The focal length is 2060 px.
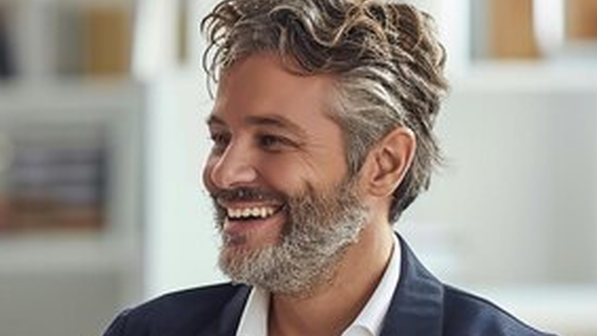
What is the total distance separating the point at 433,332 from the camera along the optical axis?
215 centimetres

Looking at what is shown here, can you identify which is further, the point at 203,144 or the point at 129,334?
the point at 203,144

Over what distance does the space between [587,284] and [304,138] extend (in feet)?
7.40

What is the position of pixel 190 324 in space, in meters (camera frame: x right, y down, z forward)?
(-0.12, 0.17, 2.27)

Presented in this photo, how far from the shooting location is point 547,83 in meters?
4.17

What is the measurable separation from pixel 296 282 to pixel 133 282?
3.81m

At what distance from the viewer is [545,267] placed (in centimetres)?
438

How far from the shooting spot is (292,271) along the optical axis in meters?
2.15

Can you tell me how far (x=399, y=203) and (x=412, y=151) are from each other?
7 cm

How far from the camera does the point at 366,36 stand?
2.17m

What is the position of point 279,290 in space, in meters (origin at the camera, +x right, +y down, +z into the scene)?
(-0.02, 0.13, 2.18)

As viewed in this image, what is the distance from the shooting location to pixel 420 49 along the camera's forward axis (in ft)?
7.30

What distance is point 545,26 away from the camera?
4397 mm

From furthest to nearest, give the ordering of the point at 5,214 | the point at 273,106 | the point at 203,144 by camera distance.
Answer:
1. the point at 5,214
2. the point at 203,144
3. the point at 273,106

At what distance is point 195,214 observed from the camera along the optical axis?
397 centimetres

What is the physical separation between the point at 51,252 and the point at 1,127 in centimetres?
39

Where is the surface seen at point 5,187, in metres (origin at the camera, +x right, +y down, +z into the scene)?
(-0.85, 0.05, 5.96)

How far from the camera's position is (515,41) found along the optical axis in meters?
4.23

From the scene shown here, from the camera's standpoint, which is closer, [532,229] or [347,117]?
[347,117]

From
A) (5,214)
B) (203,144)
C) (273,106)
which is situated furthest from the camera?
(5,214)

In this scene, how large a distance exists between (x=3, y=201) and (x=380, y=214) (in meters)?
3.83

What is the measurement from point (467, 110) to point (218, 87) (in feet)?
7.13

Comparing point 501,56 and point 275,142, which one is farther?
point 501,56
